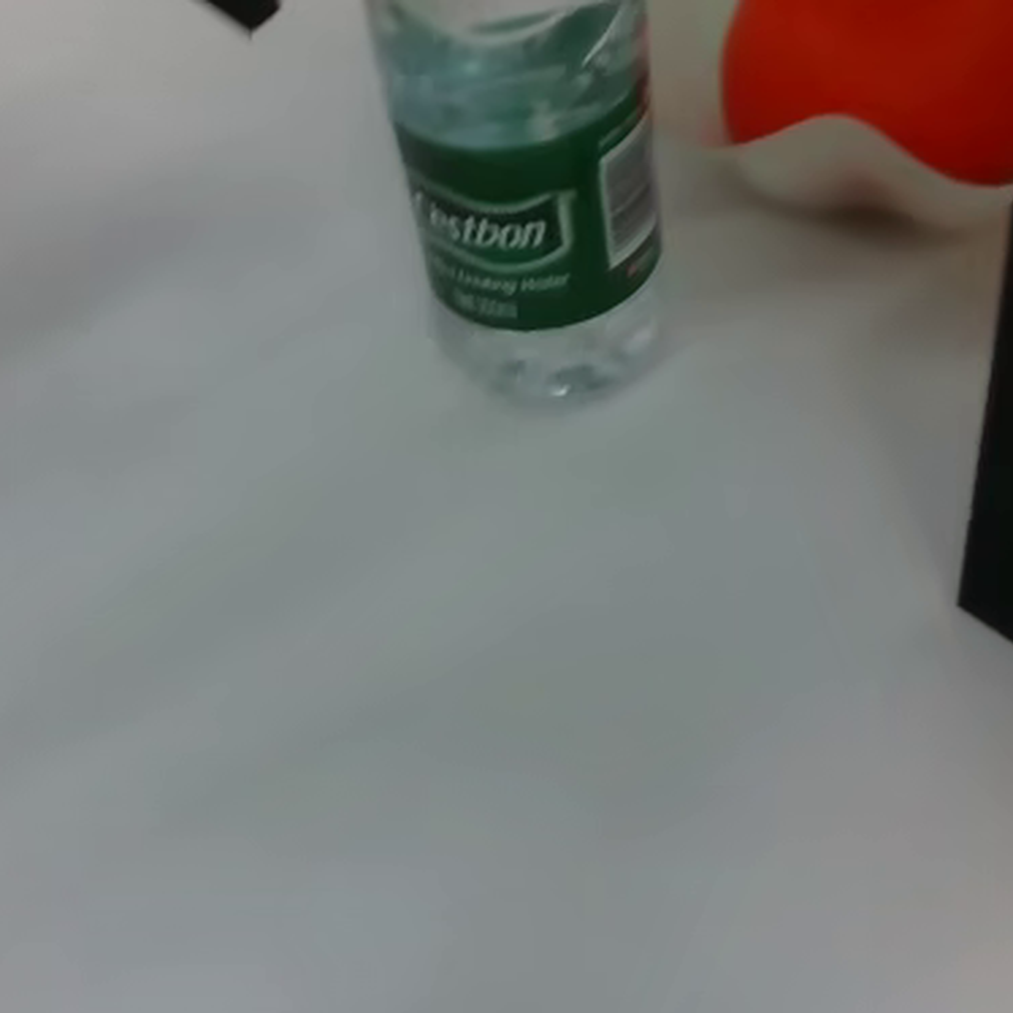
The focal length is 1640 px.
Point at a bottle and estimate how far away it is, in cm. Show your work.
Location: (518, 106)
Edge pixels: (412, 203), (652, 186)
Size in pixels = √((652 − 412)² + (203 − 186)²) = 241 px
Physical size ≈ 5.6 cm
Depth = focal length × physical size / size in pixels = 1640 × 5.6 / 241 = 38.1 cm
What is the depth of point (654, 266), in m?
0.401
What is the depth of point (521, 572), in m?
0.387
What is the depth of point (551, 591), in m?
0.382
